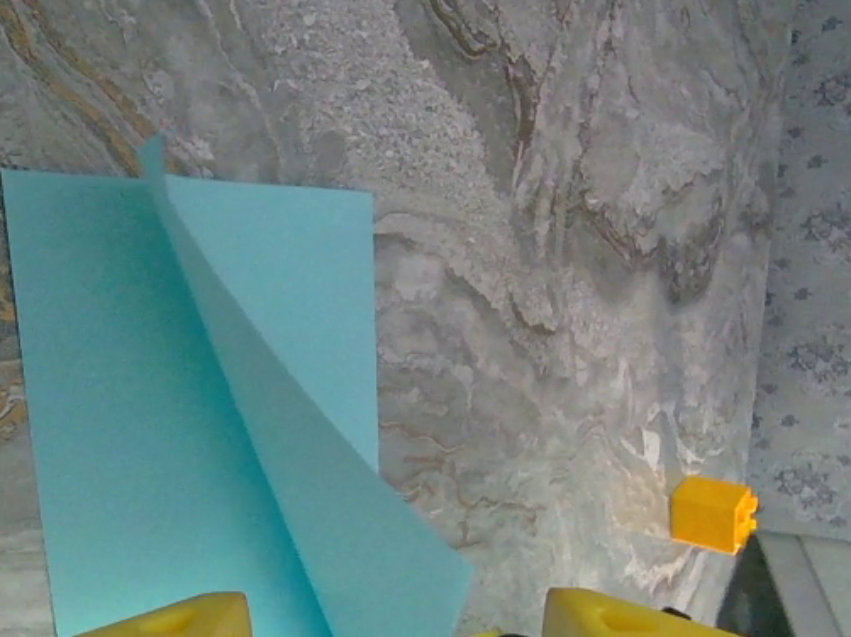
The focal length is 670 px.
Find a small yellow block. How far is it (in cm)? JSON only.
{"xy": [709, 510], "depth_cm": 40.4}
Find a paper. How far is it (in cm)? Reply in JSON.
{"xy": [204, 427], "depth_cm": 15.5}
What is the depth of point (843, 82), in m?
0.547
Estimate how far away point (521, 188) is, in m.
0.250
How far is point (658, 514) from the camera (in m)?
0.405
